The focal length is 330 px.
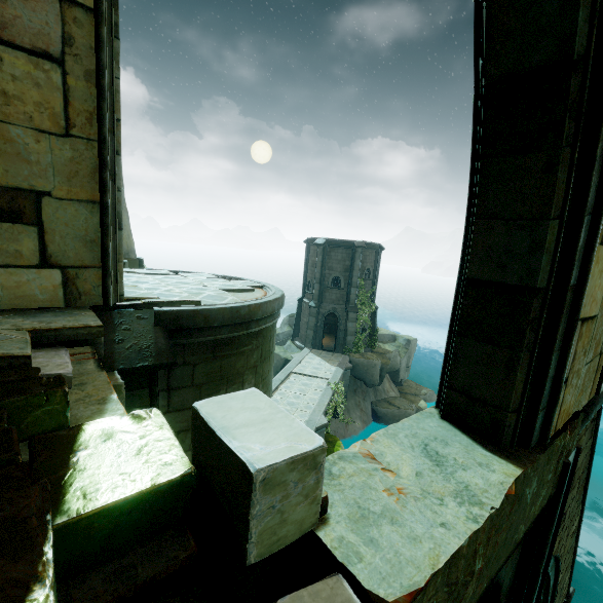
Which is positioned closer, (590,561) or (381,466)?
(381,466)

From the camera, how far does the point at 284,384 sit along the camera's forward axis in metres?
21.7

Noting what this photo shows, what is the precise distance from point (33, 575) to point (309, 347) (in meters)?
28.6

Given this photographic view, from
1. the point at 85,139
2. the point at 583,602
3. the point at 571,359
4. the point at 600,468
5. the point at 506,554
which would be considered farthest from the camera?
the point at 600,468

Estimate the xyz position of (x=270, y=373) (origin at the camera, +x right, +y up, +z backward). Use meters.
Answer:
(-0.69, -1.64, -7.42)

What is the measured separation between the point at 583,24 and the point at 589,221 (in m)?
1.09

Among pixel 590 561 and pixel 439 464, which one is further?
pixel 590 561

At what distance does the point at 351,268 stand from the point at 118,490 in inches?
1080

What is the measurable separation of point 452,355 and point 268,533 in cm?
192

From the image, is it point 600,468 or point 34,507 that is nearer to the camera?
point 34,507

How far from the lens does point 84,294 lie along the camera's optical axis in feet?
13.3

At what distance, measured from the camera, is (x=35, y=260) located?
3.71 metres

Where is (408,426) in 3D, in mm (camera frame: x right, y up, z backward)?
(821, -963, -2467)

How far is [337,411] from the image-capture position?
24.7 meters

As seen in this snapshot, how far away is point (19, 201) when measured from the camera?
3.55 metres

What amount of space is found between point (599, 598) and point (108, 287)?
32180 mm

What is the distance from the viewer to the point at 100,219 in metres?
4.01

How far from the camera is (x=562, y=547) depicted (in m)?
4.63

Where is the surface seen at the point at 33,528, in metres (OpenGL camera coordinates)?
(-0.95, -0.80, -1.17)

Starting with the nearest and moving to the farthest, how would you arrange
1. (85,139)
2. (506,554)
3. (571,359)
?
1. (506,554)
2. (571,359)
3. (85,139)

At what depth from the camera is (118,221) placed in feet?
13.9

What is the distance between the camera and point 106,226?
3994 millimetres

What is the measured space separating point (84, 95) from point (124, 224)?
408 inches
